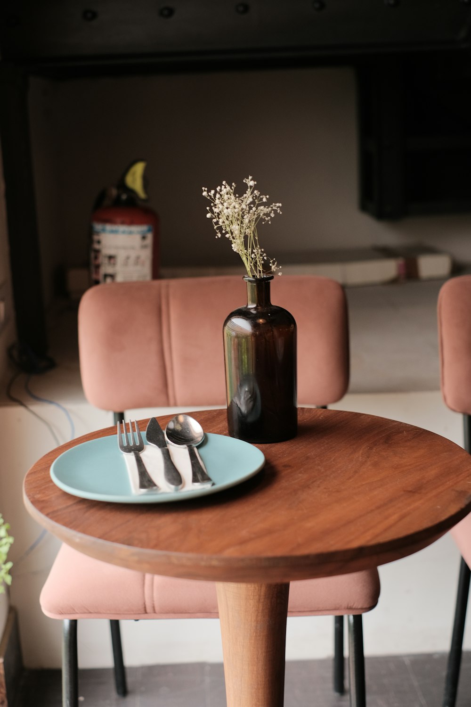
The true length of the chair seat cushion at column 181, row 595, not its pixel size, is 0.48 metres.
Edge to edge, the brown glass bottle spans 0.09 metres.
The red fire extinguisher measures 0.14 metres across.
